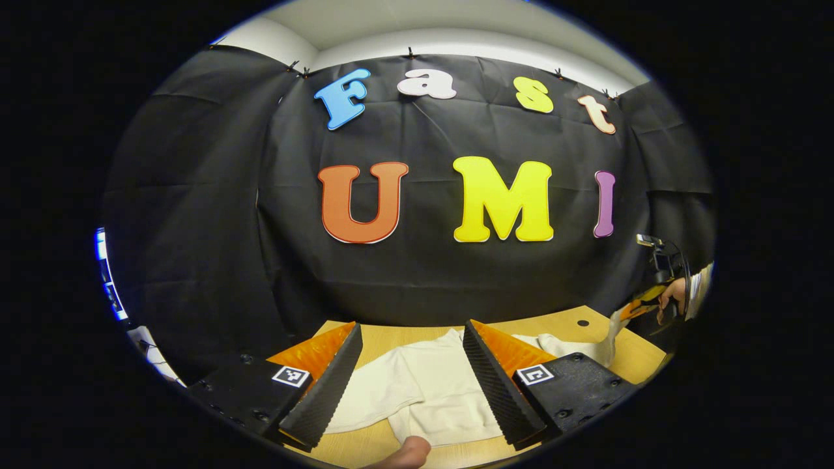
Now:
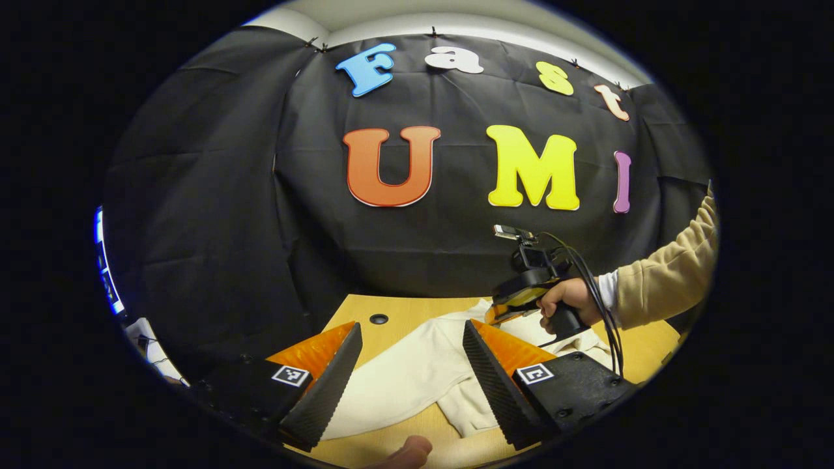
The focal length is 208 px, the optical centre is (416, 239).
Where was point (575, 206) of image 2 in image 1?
[548, 236]
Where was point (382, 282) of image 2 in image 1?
[357, 311]
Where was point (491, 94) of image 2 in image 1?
[461, 122]
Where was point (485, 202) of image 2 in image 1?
[451, 239]
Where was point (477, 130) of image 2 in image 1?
[445, 164]
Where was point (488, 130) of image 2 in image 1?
[455, 163]
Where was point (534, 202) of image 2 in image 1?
[502, 236]
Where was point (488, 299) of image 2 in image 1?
[459, 329]
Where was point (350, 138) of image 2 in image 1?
[324, 175]
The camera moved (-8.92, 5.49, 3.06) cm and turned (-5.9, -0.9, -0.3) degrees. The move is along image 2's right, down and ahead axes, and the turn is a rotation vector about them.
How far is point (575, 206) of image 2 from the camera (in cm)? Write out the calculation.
Match in image 1: (548, 236)
Lens distortion: too large to triangulate
Depth ≈ 54.7 cm
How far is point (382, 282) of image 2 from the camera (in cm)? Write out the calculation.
Match in image 1: (357, 311)
Lens distortion: too large to triangulate
Depth ≈ 67.9 cm
